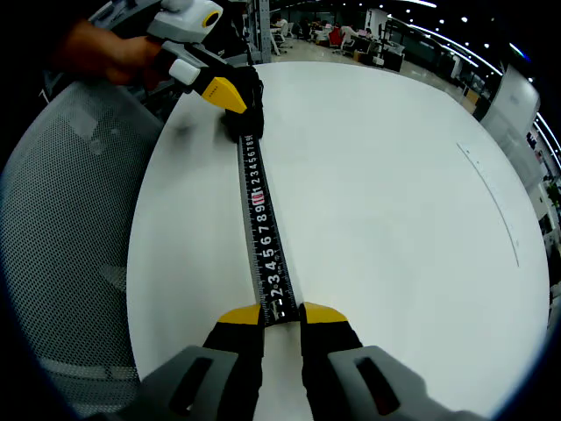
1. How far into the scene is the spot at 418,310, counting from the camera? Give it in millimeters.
115 mm
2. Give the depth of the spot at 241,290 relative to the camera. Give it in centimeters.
13.1 cm
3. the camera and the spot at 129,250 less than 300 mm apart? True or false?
true
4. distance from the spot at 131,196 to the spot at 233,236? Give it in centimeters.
18.3 cm
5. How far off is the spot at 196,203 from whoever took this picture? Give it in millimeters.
172 mm
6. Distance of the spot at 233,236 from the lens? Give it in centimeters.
15.4 cm
